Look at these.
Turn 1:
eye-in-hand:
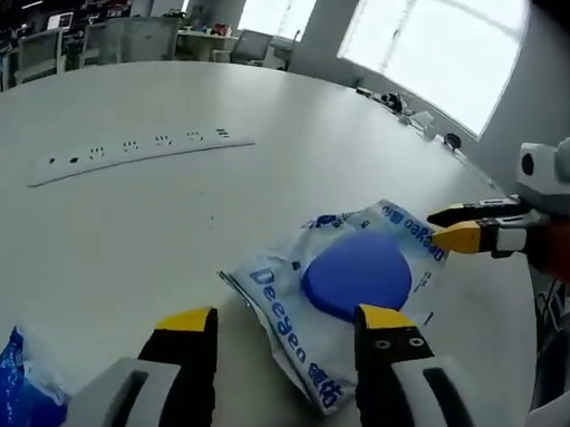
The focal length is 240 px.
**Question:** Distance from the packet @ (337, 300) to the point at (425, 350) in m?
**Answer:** 0.082

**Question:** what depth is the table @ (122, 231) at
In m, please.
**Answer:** 0.147

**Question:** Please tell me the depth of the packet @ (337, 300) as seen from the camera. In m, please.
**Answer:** 0.146

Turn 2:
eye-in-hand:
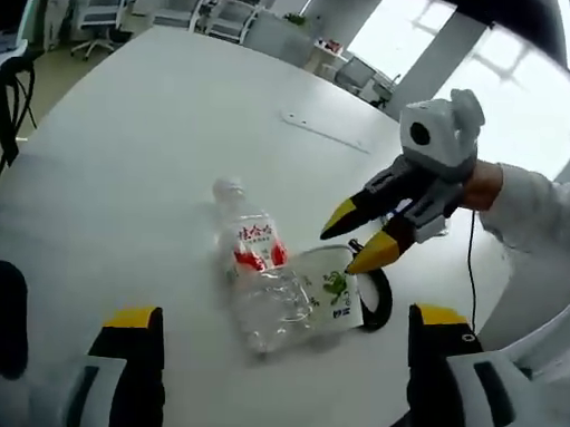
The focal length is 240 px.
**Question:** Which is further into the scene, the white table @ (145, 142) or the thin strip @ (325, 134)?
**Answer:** thin strip

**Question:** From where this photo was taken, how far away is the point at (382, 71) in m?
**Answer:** 3.016

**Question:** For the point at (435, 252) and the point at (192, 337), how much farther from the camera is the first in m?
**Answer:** 0.308

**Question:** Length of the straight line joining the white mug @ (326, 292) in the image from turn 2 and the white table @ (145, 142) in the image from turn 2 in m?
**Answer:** 0.288

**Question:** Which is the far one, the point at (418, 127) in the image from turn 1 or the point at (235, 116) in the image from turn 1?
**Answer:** point at (418, 127) in the image from turn 1

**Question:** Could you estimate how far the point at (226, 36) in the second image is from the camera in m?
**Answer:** 2.114

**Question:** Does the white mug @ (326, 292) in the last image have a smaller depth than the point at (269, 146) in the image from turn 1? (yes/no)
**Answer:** yes

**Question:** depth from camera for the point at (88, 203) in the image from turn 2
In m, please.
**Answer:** 0.181

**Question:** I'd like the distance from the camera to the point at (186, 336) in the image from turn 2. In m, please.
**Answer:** 0.166

